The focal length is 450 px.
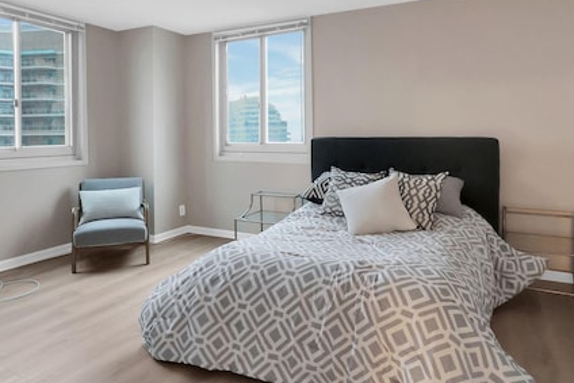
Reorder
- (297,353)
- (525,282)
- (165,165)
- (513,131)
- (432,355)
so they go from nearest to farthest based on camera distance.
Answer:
(432,355) < (297,353) < (525,282) < (513,131) < (165,165)

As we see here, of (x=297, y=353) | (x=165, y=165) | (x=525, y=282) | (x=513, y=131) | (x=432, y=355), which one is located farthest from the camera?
(x=165, y=165)

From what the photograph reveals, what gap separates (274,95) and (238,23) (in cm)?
84

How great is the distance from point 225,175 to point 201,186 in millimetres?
380

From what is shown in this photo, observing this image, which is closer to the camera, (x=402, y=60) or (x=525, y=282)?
(x=525, y=282)

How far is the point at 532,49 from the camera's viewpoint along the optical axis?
371 cm

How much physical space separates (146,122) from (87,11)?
4.04 ft

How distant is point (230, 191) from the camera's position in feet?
16.9

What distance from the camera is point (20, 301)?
3.21m

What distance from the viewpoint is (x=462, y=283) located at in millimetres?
2118

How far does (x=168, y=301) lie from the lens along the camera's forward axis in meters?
2.40

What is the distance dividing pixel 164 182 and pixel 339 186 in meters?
2.32

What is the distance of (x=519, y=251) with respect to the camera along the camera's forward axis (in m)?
3.65

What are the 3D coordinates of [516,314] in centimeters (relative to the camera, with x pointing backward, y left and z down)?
(-312, -154, 83)

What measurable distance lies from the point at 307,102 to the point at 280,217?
1209mm

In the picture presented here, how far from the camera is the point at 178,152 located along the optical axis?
5262 mm

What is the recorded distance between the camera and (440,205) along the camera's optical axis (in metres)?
3.49

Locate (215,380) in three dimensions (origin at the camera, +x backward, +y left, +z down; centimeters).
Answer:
(-221, 36, 95)

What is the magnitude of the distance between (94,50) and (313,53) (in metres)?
2.32

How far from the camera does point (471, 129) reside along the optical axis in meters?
3.94

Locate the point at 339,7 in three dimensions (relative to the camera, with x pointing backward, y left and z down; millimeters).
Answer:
(-4241, -478, -1719)

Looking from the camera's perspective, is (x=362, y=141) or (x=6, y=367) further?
(x=362, y=141)

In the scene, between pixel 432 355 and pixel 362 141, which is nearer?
pixel 432 355
